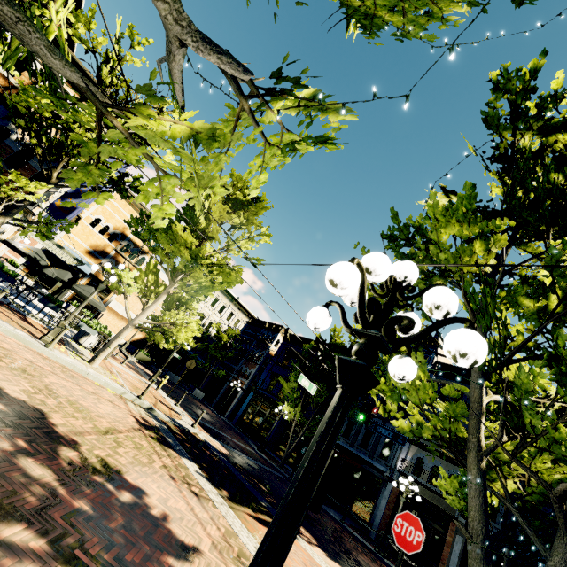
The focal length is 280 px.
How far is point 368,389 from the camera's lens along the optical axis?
2076 mm

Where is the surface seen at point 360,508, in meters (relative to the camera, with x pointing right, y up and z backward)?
(4.98, -14.61, -18.44)

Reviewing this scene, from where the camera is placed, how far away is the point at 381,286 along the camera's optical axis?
102 inches

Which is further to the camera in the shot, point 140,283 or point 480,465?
point 140,283

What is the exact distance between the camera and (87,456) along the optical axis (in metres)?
4.92

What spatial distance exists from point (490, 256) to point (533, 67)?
9.61 ft

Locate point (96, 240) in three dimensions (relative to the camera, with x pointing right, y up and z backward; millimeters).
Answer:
(-18362, 4211, -27781)

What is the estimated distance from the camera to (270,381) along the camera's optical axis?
1193 inches

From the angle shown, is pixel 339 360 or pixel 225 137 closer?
pixel 225 137

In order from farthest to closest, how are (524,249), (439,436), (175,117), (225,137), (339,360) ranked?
(175,117)
(524,249)
(439,436)
(339,360)
(225,137)

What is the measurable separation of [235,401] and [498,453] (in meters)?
29.7

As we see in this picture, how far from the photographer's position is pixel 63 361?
9.34m

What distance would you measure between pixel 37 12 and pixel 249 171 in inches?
452

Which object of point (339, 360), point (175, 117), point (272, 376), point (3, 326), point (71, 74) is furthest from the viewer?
point (272, 376)

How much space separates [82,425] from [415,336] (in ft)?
23.0

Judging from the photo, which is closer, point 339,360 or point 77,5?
point 339,360

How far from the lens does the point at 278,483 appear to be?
14.6m

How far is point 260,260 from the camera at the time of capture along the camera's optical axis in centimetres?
1429

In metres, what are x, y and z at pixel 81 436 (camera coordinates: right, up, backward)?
(-3.91, -2.96, -5.50)

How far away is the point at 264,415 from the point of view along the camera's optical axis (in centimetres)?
2766

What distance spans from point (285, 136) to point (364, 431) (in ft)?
77.9

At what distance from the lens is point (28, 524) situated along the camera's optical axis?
2936mm

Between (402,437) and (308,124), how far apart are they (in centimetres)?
1547
